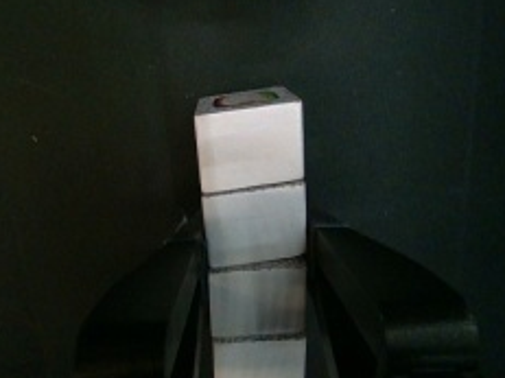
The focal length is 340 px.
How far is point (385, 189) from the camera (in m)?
0.170
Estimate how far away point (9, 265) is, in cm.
16.4
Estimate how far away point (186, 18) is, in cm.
15.2
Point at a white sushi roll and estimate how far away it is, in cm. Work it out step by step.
Pixel: (250, 178)
Edge pixels: (197, 146), (301, 132)
Apparent size = sqrt((301 - 197)**2 + (146 - 132)**2) = 105 px
Physical size ~ 3.6 cm
Depth = focal length * physical size / apparent size = 340 * 3.6 / 105 = 11.7 cm
